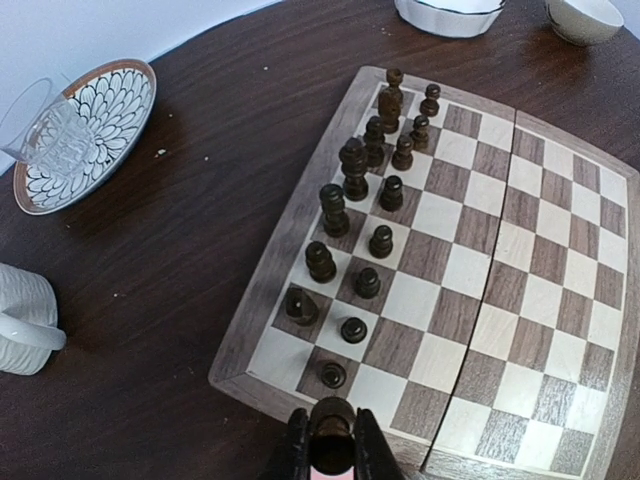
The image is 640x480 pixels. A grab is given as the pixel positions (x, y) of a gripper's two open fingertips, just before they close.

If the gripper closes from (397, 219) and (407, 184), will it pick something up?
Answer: Yes

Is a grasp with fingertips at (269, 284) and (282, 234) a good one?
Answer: No

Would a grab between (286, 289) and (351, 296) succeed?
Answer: No

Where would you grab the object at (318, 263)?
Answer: [[317, 295], [329, 243]]

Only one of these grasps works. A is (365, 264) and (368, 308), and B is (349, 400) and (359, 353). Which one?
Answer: A

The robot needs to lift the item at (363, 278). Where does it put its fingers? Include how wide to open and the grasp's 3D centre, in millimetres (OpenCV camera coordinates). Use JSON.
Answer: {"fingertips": [[362, 308], [370, 263]], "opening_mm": 28, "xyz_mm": [22, 22, 201]}

